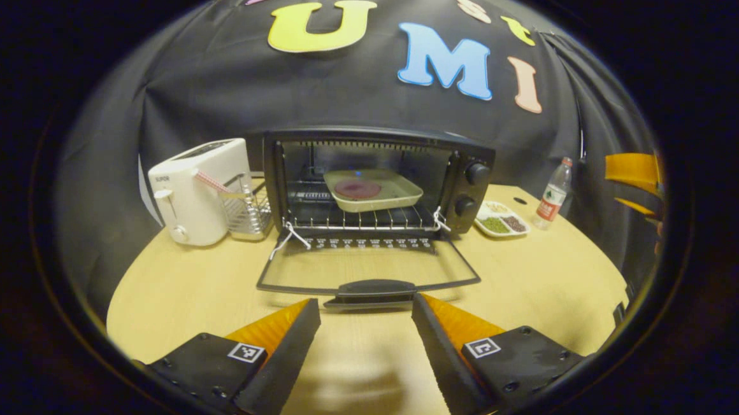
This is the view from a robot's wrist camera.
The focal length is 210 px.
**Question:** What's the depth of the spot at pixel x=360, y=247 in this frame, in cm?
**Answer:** 34.5 centimeters.

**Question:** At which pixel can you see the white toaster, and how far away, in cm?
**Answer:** x=197, y=190, 24.0 centimeters

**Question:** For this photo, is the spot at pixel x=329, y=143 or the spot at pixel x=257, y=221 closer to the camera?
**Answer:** The spot at pixel x=329, y=143.

